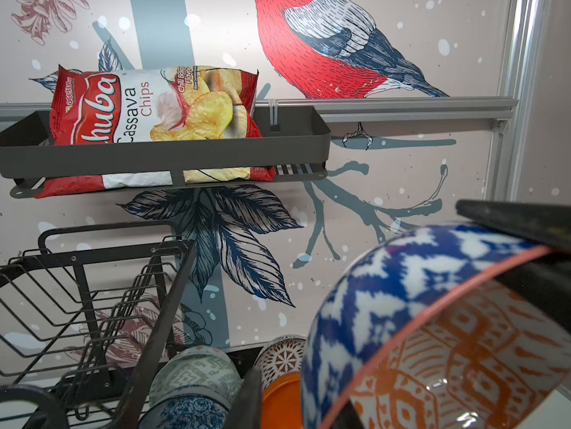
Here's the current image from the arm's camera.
Give the pixel coordinates of the plain orange bowl. Write "n/a" for anything that's not in the picture. (280, 416)
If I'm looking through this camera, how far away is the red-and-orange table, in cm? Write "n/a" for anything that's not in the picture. n/a
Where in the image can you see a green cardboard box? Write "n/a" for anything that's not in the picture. n/a
How far off is pixel (195, 224) from pixel (431, 10), in cm? 56 cm
Find a blue floral bowl and give the pixel. Write "n/a" for anything that's not in the picture. (185, 420)
Give a pixel on a grey-green bowl, and its distance along the optical axis in cm. Write "n/a" for anything that's not in the picture. (194, 369), 35 cm
